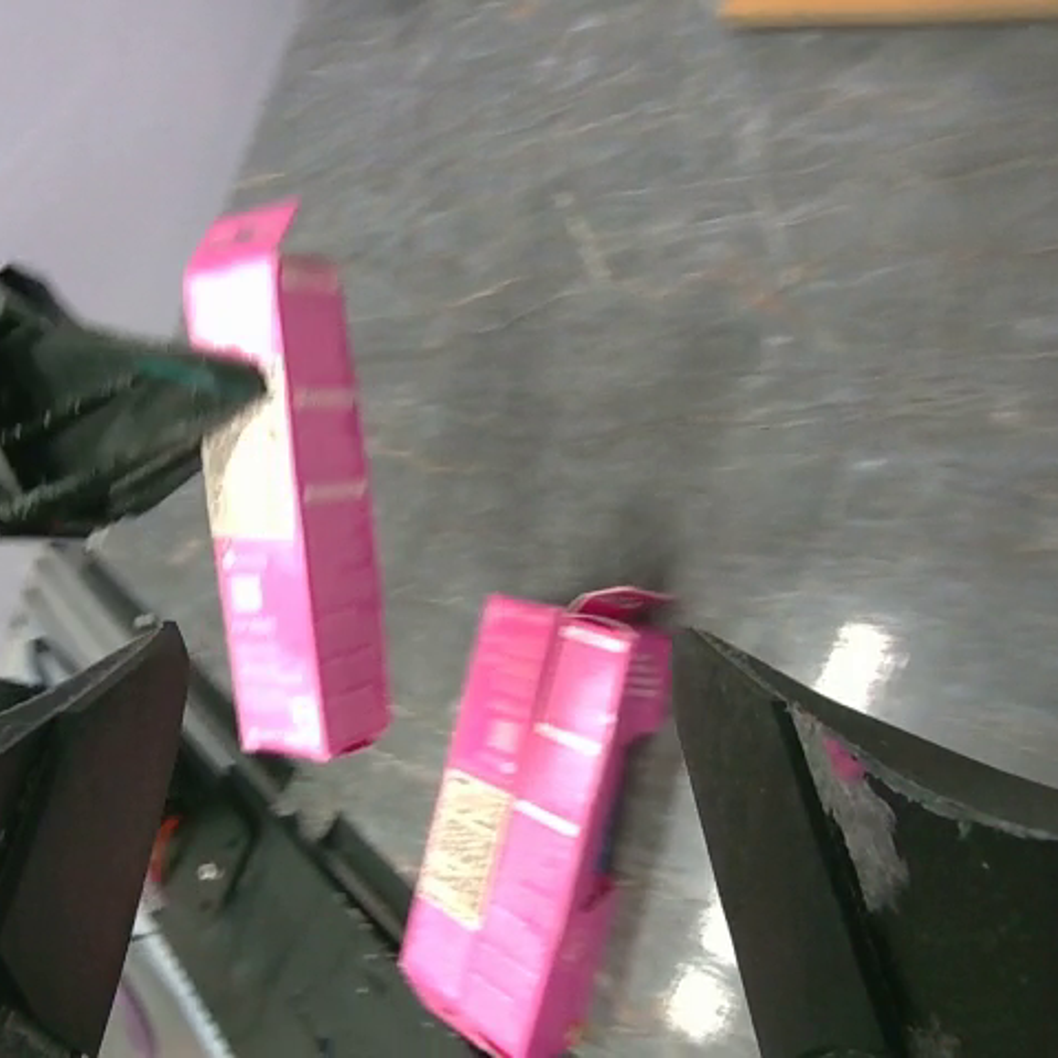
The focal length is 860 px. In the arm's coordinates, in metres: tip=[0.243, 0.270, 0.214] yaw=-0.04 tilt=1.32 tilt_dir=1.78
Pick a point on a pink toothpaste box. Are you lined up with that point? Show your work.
Pink toothpaste box: pixel (283, 472)
Spot straight below the gripper: (842, 742)
Offset right in the picture ≈ -0.100 m
Offset up in the picture ≈ 0.077 m
Picture right, in the arm's axes = (cos(yaw), sin(yaw)) = (cos(-0.04), sin(-0.04)) = (0.999, -0.040)
Picture up, in the arm's axes = (-sin(yaw), cos(yaw)) = (0.040, 0.999)
Move = offset right × picture right + offset up × picture up = -0.100 × (0.999, -0.040) + 0.077 × (0.040, 0.999) = (-0.097, 0.081) m
Target = tip + move = (0.243, 0.270) + (-0.097, 0.081) = (0.146, 0.351) m
Length of the move = √((-0.097)² + 0.081²) = 0.126 m
Lined up (within 0.02 m)? 0.126 ≥ 0.02, so no
